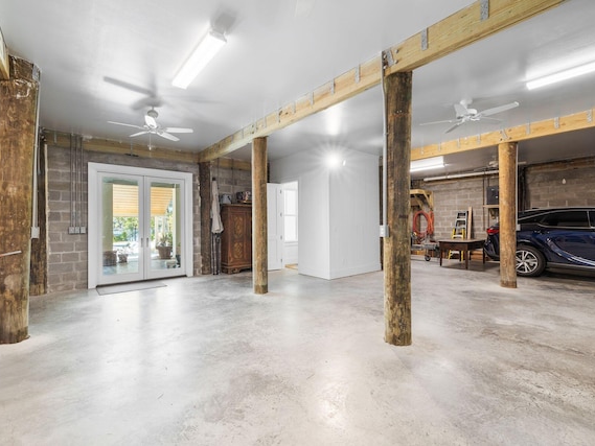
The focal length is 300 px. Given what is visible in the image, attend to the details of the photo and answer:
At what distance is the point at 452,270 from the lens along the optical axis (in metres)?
7.12

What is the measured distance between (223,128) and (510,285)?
5.69 metres

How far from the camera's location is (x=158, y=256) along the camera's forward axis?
629 cm

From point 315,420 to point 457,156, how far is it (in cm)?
681

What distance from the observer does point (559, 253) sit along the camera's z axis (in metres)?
5.61

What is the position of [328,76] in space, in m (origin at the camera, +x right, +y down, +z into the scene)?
(0.35, -1.63, 3.30)

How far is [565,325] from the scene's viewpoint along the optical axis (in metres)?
3.35

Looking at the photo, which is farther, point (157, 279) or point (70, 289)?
point (157, 279)

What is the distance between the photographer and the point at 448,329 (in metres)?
3.23

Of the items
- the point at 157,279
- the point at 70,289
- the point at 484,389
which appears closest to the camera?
the point at 484,389

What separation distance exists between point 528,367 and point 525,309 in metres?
1.92

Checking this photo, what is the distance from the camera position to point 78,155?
17.6 feet

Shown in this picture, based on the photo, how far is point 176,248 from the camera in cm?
652

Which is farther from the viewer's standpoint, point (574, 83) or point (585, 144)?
point (585, 144)

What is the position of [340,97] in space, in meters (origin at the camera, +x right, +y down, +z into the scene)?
(0.47, -1.39, 3.29)

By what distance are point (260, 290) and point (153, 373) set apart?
8.35 ft

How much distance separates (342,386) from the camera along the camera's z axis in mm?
2127

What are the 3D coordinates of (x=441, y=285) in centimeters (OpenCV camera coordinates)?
(264, 115, 543)

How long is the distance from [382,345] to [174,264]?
5.08 meters

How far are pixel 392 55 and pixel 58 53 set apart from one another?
123 inches

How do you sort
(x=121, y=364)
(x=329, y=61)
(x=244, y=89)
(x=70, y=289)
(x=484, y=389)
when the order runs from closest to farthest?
(x=484, y=389), (x=121, y=364), (x=329, y=61), (x=244, y=89), (x=70, y=289)

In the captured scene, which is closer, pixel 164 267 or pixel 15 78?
pixel 15 78

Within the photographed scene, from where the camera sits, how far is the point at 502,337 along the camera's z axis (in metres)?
3.00
